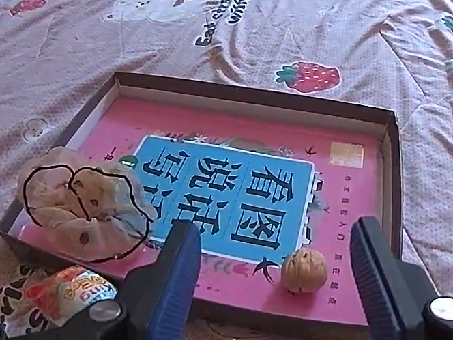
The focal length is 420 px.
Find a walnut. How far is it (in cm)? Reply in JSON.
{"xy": [303, 269], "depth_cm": 26.7}
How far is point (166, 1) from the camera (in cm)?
60.8
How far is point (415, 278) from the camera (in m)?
0.092
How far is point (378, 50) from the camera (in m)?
0.530
